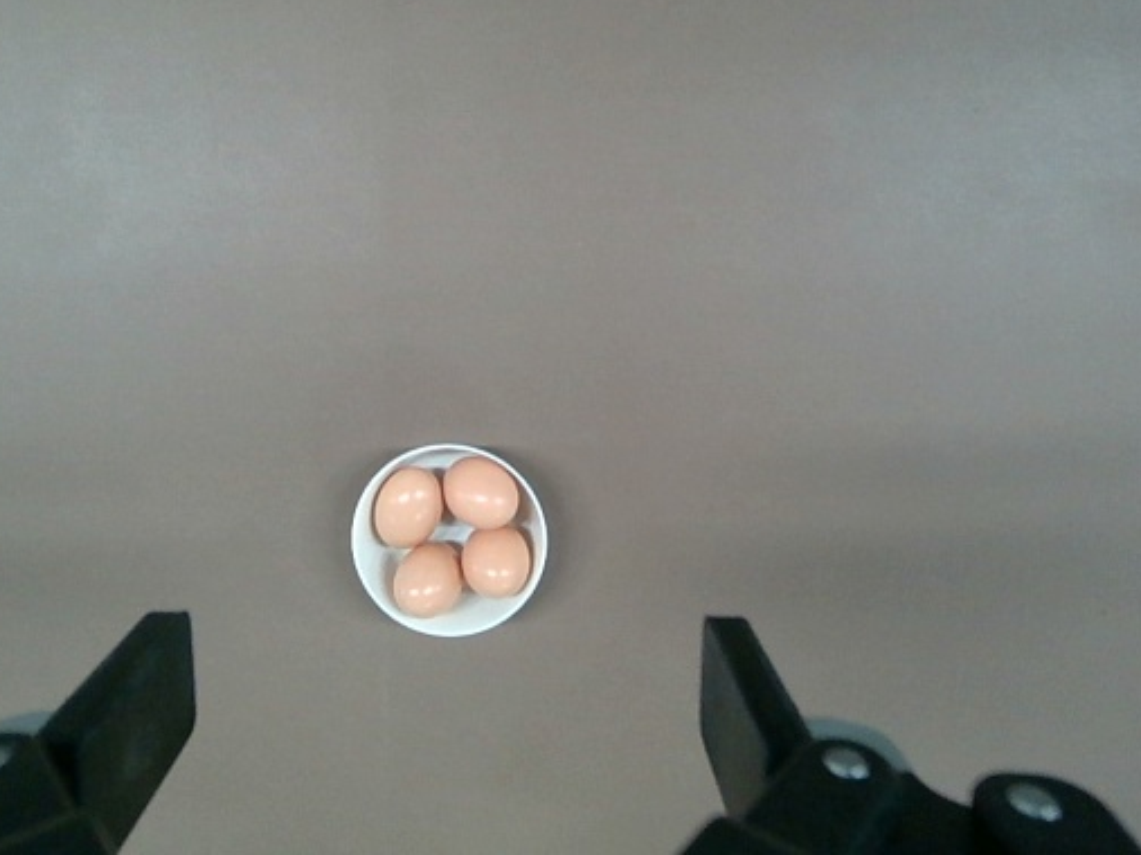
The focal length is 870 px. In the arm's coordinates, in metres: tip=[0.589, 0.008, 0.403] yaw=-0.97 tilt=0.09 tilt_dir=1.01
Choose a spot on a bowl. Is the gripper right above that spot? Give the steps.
Bowl: at (478, 613)
Going straight down, the gripper lands at: (513, 391)
Offset right in the image ≈ -0.022 m
Offset up in the image ≈ -0.131 m
Image right, in the arm's axes = (cos(yaw), sin(yaw)) = (cos(-0.97), sin(-0.97)) = (0.565, -0.825)
Image up, in the arm's axes = (-sin(yaw), cos(yaw)) = (0.825, 0.565)
Move = offset right × image right + offset up × image up = -0.022 × (0.565, -0.825) + (-0.131) × (0.825, 0.565) = (-0.121, -0.056) m
Target = tip + move = (0.589, 0.008) + (-0.121, -0.056) = (0.468, -0.048) m
Length of the move = √((-0.121)² + (-0.056)²) = 0.133 m
Lined up (within 0.02 m)? 0.133 ≥ 0.02, so no
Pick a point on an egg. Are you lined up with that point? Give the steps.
Egg: at (408, 500)
Going straight down, the gripper lands at: (513, 391)
Offset right in the image ≈ -0.062 m
Offset up in the image ≈ -0.059 m
Image right, in the arm's axes = (cos(yaw), sin(yaw)) = (cos(-0.97), sin(-0.97)) = (0.565, -0.825)
Image up, in the arm's axes = (-sin(yaw), cos(yaw)) = (0.825, 0.565)
Move = offset right × image right + offset up × image up = -0.062 × (0.565, -0.825) + (-0.059) × (0.825, 0.565) = (-0.084, 0.018) m
Target = tip + move = (0.589, 0.008) + (-0.084, 0.018) = (0.505, 0.026) m
Length of the move = √((-0.084)² + 0.018²) = 0.086 m
Lined up (within 0.02 m)? 0.086 ≥ 0.02, so no
